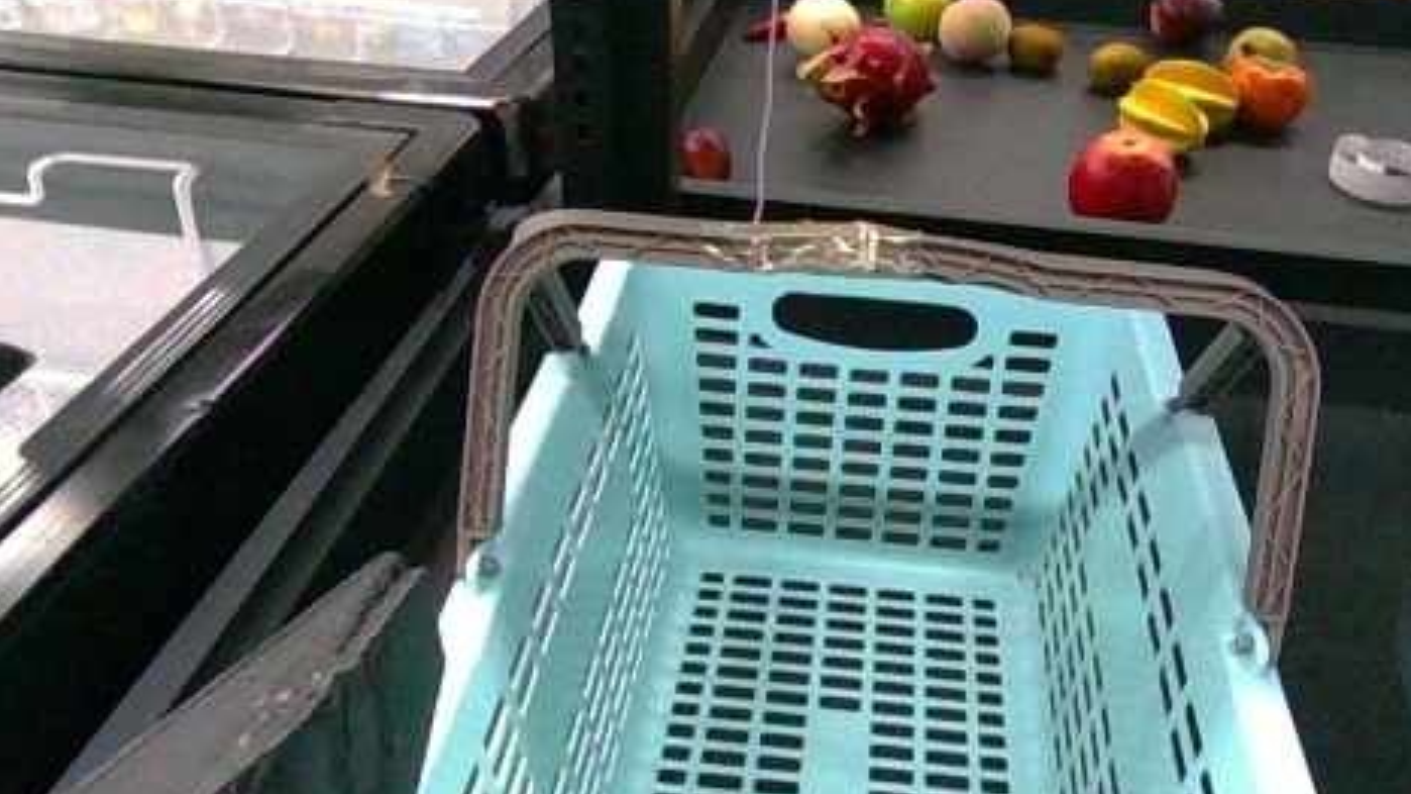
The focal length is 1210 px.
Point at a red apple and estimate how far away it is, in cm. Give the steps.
Position in the image: (1121, 171)
Edge pixels: (1074, 171), (1177, 180)
Apparent size = √((1177 − 1074)² + (180 − 171)²) = 103 px
Real size ≈ 9.0 cm
Distance = focal length × real size ÷ apparent size = 1210 × 9.0 ÷ 103 = 105.7 cm
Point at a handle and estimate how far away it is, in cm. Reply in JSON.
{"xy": [564, 237], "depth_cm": 41.6}
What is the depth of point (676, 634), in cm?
66.8
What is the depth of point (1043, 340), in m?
0.643
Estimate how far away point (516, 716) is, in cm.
44.1
